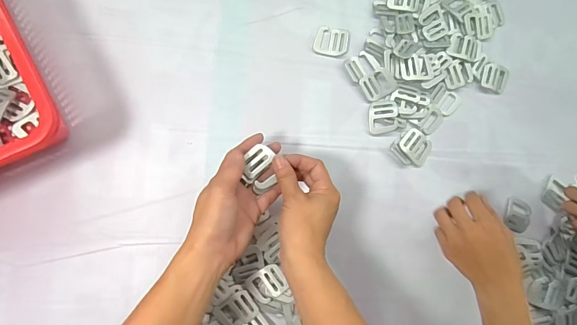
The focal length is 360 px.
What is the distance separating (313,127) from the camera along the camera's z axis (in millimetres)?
486

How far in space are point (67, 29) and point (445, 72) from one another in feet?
1.654

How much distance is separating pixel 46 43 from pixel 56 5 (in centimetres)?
4.9

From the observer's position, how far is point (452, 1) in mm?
532

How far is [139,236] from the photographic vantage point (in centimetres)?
43.9

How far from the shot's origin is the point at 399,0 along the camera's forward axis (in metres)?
0.511

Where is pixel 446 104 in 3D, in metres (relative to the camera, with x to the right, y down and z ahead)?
(0.230, -0.085, 0.519)

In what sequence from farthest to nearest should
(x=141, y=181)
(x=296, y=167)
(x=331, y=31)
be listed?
1. (x=331, y=31)
2. (x=141, y=181)
3. (x=296, y=167)

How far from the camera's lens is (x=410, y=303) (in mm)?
500

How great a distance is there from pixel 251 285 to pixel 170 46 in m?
0.323

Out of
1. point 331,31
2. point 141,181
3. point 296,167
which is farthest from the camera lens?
point 331,31

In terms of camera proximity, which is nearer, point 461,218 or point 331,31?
point 461,218

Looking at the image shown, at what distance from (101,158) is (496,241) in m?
0.480

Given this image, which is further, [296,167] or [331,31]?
[331,31]

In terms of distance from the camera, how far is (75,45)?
0.438 meters

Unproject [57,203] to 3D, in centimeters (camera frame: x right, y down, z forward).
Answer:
(-27.4, 4.9, 42.3)

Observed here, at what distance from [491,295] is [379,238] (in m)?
0.143

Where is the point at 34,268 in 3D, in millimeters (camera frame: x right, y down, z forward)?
(-300, 126, 420)

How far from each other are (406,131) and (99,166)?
0.408 m

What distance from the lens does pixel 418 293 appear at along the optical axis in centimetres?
50.9

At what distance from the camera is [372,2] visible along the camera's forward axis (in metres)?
0.513

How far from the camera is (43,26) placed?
0.436 metres
